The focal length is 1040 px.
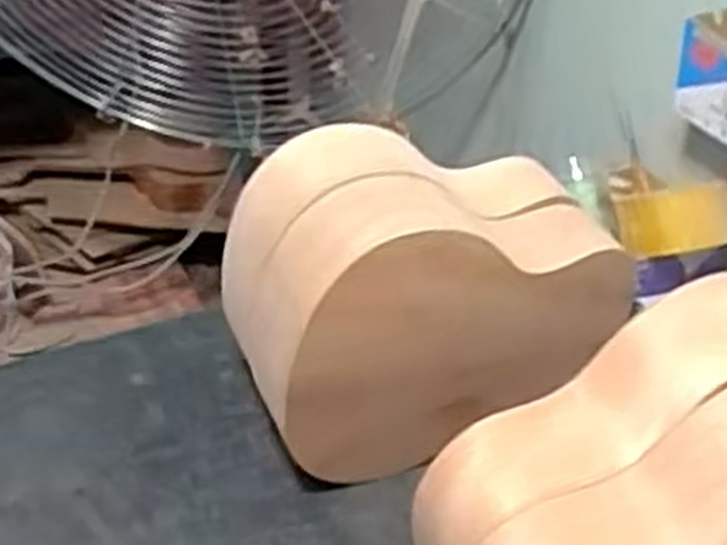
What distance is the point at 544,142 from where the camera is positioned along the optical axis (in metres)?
1.320

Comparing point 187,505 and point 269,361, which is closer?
point 269,361

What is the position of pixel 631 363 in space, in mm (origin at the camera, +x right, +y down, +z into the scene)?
(170, 57, 645)

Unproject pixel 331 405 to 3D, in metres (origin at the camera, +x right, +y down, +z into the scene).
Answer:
(-0.022, 0.094, 0.734)

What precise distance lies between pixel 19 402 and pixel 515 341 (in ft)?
1.362

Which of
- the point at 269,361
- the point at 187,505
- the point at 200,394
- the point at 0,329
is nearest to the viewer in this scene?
the point at 269,361

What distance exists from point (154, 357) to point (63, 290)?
3.295 ft

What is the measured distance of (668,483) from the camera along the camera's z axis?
1.907ft

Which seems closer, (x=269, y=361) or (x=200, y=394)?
(x=269, y=361)

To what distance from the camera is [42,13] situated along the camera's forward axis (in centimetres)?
129.2

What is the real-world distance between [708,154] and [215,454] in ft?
1.724

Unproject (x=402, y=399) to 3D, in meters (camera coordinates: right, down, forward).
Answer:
(0.029, 0.094, 0.760)

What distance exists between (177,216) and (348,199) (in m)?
1.335

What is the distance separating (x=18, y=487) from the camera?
0.802 meters

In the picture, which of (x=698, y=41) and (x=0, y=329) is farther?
(x=0, y=329)

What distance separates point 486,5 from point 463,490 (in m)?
0.704

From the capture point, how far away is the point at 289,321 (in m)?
0.686

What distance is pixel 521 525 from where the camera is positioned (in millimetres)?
577

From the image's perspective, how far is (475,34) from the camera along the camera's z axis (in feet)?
3.919

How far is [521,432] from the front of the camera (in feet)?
2.050

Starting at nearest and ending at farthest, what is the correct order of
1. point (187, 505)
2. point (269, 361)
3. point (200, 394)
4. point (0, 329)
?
point (269, 361) → point (187, 505) → point (200, 394) → point (0, 329)

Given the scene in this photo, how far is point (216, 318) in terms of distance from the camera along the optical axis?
3.157ft

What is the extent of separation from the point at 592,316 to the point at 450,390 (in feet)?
0.419
